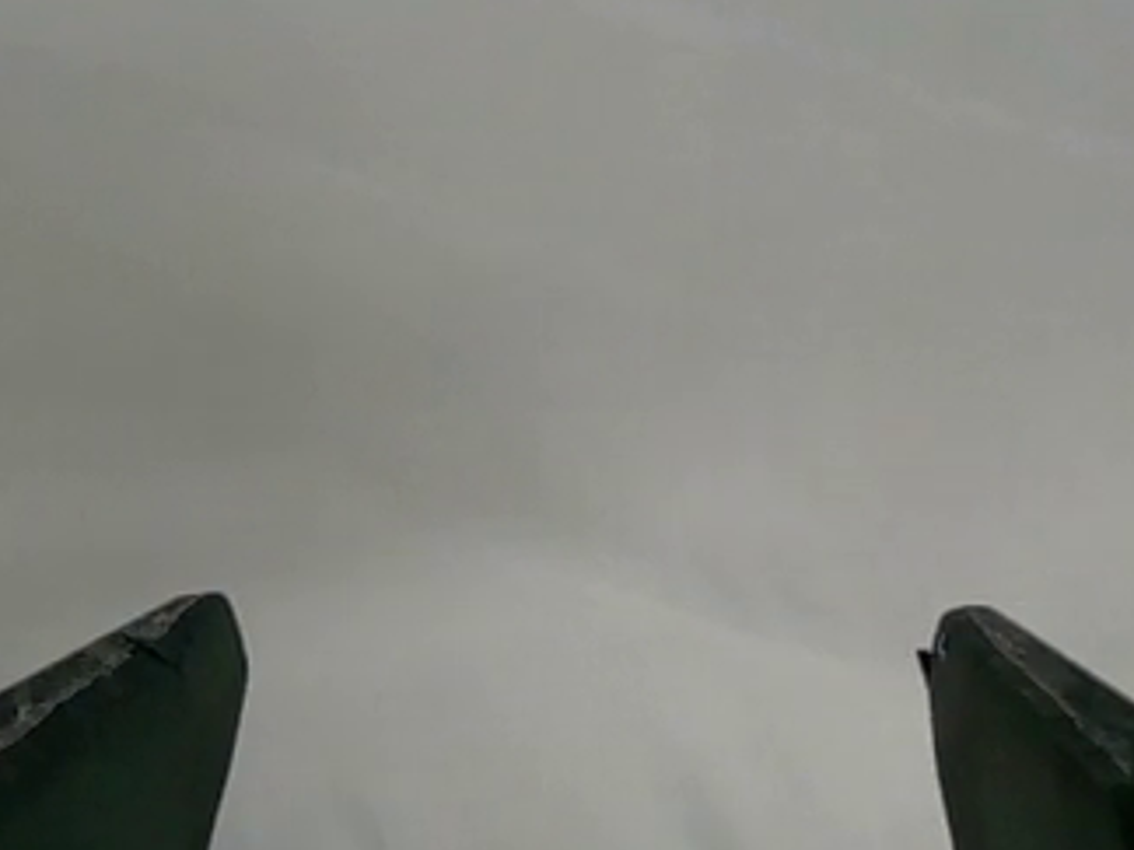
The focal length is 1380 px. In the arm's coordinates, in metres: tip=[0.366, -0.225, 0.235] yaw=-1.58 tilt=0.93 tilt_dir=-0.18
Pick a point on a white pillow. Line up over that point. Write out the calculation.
White pillow: at (610, 169)
Going straight down, the gripper lands at: (447, 571)
Offset right in the picture ~ 0.035 m
Offset up in the picture ~ 0.091 m
Picture right, in the arm's axes = (cos(yaw), sin(yaw)) = (cos(-1.58), sin(-1.58)) = (-0.009, -1.000)
Picture up, in the arm's axes = (-sin(yaw), cos(yaw)) = (1.000, -0.009)
Move = offset right * picture right + offset up * picture up = 0.035 * (-0.009, -1.000) + 0.091 * (1.000, -0.009) = (0.091, -0.036) m
Target = tip + move = (0.366, -0.225) + (0.091, -0.036) = (0.457, -0.261) m
Distance to move = sqrt(0.091**2 + (-0.036)**2) = 0.098 m
Lined up to begin with (within 0.02 m)? 0.098 >= 0.02, so no
